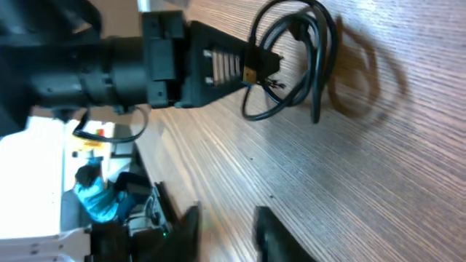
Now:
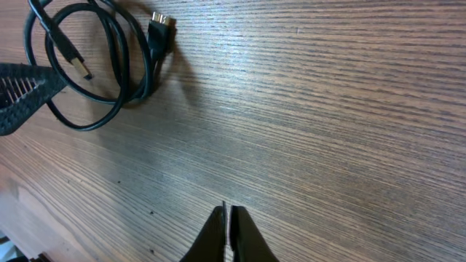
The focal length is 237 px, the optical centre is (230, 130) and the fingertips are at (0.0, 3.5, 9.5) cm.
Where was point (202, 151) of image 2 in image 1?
[350, 168]
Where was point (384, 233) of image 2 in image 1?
out of view
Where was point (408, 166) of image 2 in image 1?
out of view
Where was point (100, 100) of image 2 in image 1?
[274, 98]
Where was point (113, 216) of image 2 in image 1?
[233, 183]
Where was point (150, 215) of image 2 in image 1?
[269, 198]
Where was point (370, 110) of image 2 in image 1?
out of view
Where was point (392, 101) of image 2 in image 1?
out of view
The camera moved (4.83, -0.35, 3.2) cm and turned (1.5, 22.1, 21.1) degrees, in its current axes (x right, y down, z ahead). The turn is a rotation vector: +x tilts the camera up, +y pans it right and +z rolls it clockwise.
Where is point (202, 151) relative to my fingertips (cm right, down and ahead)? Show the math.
In image 1: (350, 168)
Lens distortion: small
Corrected for the turn = (350, 168) rotated by (-1.5, -22.1, -21.1) degrees = (257, 145)
Disparity in x = 257 − 202 = 55 px
Pixels from centre = 257 − 230 = 27 px
Depth = (focal length × move right − pixels from centre × move ahead) ÷ disparity = (237 × 4.83 − 27 × 3.2) ÷ 55 = (1144.71 − 86.4) ÷ 55 = 1058.31 ÷ 55 = 19.2 cm
Right of the camera = (x − centre x) × depth ÷ focal length = (202 − 230) × 19.2 ÷ 237 = -2.3 cm
Down from the camera = (y − centre y) × depth ÷ focal length = (151 − 130) × 19.2 ÷ 237 = 1.7 cm
From the fingertips = (right, down, depth) − fingertips = (-2.3, 1.7, 19.2) − (0.0, 3.5, 9.5) = (-2.3, -1.8, 9.7) cm
Is that point where the fingertips would close? no
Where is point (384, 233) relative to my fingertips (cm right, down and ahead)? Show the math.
In image 1: out of view, so can't triangulate
Depth by eye ≈ 12.9 cm
Right of the camera ≈ 8.5 cm
Down from the camera ≈ 5.7 cm
From the fingertips = (right, down, depth) − fingertips = (8.5, 5.7, 12.9) − (0.0, 3.5, 9.5) = (8.5, 2.2, 3.4) cm
Is that point where the fingertips would close? no
